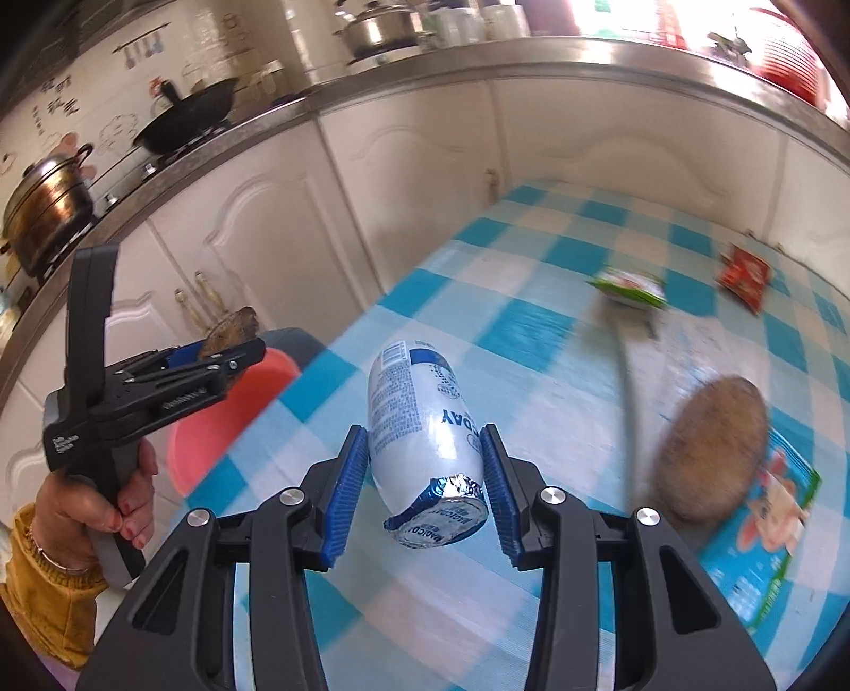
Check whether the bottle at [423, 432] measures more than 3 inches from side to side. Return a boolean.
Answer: false
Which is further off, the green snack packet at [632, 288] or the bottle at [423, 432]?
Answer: the green snack packet
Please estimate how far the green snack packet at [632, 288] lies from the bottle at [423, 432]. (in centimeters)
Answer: 17.4 centimeters
